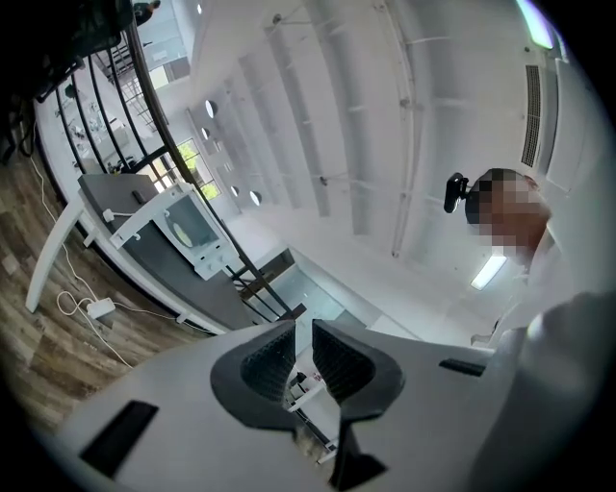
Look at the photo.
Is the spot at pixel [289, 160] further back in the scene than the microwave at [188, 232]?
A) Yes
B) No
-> A
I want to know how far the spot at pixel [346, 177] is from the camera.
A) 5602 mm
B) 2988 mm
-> B
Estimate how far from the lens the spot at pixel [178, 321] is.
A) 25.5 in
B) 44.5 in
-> B
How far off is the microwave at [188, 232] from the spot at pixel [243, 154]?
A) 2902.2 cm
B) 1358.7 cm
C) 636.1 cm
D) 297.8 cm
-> C
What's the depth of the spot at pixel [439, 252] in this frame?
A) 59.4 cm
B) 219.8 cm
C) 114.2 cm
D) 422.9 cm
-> B
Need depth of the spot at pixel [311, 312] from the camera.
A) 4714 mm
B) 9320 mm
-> A
